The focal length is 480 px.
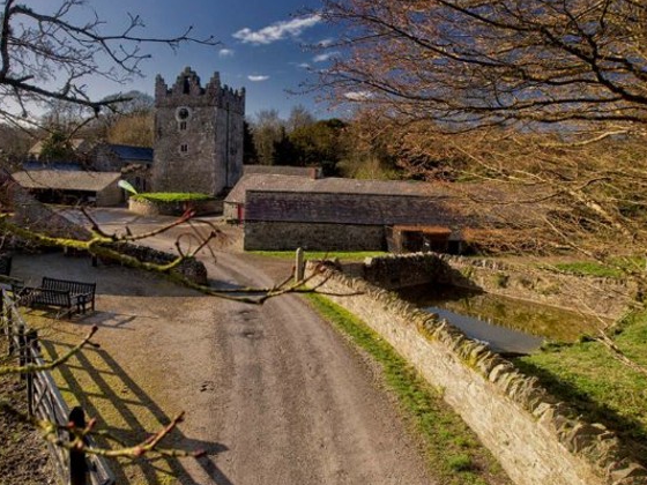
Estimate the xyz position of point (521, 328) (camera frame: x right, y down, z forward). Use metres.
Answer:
(6.68, 2.90, 17.10)

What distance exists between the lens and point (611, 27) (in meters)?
4.75

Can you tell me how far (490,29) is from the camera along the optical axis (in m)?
4.82

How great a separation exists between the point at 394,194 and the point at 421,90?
2286 cm

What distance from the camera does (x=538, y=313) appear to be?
18820mm

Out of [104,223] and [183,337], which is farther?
[104,223]

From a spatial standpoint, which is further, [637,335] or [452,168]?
[637,335]

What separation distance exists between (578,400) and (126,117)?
34.6ft

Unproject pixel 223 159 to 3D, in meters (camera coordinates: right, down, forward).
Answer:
(-9.23, -7.61, 43.15)

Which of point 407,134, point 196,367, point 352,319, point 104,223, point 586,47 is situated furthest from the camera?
point 104,223

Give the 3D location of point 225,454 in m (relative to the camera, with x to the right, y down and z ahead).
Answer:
(-1.51, 3.23, 7.35)

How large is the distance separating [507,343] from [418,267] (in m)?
7.53

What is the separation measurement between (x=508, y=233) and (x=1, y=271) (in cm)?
1659

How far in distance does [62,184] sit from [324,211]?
24.5 metres

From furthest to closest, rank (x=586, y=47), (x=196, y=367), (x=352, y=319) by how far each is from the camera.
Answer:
(x=352, y=319)
(x=196, y=367)
(x=586, y=47)

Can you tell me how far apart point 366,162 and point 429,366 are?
32.7 m

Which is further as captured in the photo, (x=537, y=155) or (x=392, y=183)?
(x=392, y=183)

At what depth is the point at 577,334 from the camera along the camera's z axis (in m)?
16.4

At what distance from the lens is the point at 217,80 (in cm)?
4063

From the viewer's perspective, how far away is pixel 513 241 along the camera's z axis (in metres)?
6.96

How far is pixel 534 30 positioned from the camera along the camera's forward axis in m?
3.85

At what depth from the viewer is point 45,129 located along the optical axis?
3514 millimetres

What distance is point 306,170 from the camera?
4906 cm
